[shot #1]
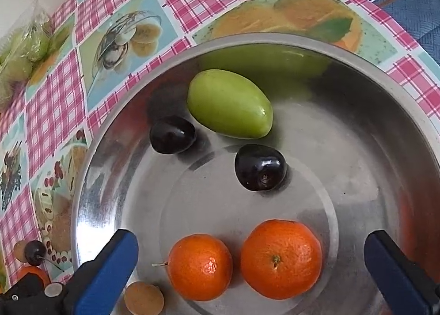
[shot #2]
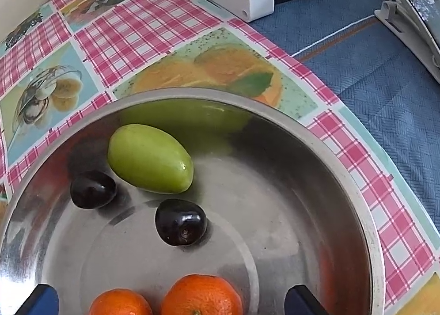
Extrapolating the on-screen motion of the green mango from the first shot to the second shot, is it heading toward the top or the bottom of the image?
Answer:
The bottom
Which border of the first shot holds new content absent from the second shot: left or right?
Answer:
Left
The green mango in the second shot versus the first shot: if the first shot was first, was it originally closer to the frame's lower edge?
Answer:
No
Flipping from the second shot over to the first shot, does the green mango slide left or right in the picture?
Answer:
Right
